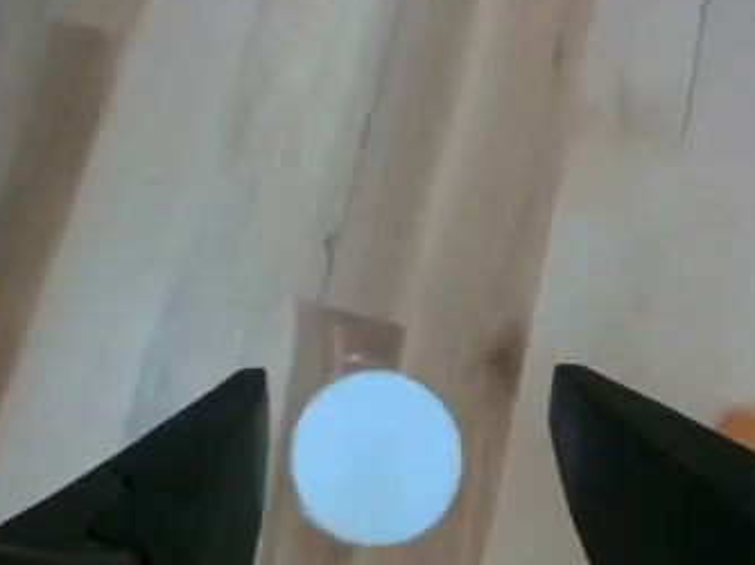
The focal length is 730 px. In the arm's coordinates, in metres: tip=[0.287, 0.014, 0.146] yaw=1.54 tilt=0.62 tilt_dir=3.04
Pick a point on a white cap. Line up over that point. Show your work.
White cap: at (376, 437)
Spot straight below the gripper: (368, 433)
Error right in the image ≈ 0.002 m
Error up in the image ≈ -0.001 m
Image right, in the arm's axes = (cos(yaw), sin(yaw)) = (cos(1.54), sin(1.54)) = (0.031, 1.000)
Image up, in the arm's axes = (-sin(yaw), cos(yaw)) = (-1.000, 0.031)
Move = error right · image right + error up · image up = 0.002 · (0.031, 1.000) + (-0.001) · (-1.000, 0.031) = (0.001, 0.002) m
Goal = tip + move = (0.287, 0.014) + (0.001, 0.002) = (0.288, 0.016) m
Length of the move = √(0.001² + 0.002²) = 0.002 m
Lined up already (within 0.02 m)? 0.002 < 0.02, so yes
